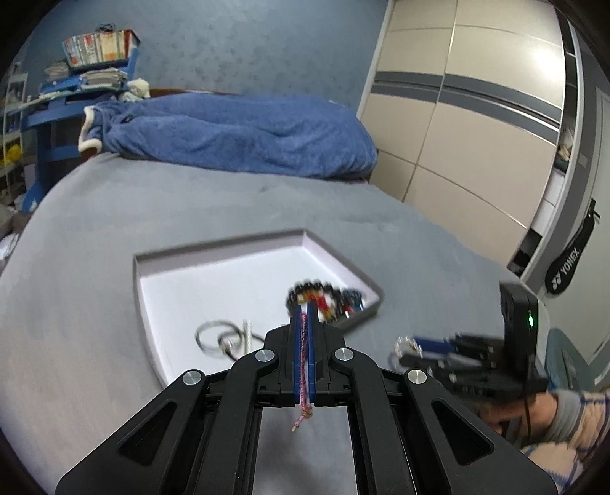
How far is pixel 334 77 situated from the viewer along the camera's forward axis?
160.4cm

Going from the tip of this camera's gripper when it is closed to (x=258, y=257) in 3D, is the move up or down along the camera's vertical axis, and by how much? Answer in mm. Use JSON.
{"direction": "up", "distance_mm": 25}

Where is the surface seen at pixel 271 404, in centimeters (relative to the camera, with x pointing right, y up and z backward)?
(-1.1, -5.1, -6.6)

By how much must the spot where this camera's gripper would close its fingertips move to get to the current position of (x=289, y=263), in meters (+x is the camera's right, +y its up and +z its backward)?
(-0.024, 0.016, -0.248)

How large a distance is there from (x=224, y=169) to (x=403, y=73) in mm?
1682

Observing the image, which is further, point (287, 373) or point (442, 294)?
point (442, 294)

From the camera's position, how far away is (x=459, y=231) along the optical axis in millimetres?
1218

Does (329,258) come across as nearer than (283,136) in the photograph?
Yes

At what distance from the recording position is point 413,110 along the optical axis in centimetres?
139.0

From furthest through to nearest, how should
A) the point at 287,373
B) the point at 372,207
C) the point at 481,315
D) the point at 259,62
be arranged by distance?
1. the point at 259,62
2. the point at 372,207
3. the point at 481,315
4. the point at 287,373

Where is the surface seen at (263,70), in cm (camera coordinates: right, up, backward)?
(-31.5, 136.7, -136.2)

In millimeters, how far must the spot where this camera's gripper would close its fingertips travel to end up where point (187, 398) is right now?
85

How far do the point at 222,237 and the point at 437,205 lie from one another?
1.410 m

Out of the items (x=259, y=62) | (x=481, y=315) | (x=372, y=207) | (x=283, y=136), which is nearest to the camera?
(x=481, y=315)

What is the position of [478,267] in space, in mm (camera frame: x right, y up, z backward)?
(522, -49, -567)

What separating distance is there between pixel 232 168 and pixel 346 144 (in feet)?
1.746

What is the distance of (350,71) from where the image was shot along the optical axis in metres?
1.613

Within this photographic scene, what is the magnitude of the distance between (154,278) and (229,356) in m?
0.154

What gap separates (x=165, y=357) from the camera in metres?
0.183

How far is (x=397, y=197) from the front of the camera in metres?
1.646

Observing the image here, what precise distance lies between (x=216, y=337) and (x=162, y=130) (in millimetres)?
905

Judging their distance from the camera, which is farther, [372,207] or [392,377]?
[372,207]

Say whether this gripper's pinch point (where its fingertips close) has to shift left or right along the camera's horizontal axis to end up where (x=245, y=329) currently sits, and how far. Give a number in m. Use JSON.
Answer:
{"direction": "left", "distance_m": 0.065}

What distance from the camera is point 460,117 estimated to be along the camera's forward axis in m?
1.072

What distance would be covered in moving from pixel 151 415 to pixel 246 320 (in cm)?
21.6

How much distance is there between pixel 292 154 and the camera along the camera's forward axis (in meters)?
0.987

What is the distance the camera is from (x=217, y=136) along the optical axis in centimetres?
83.4
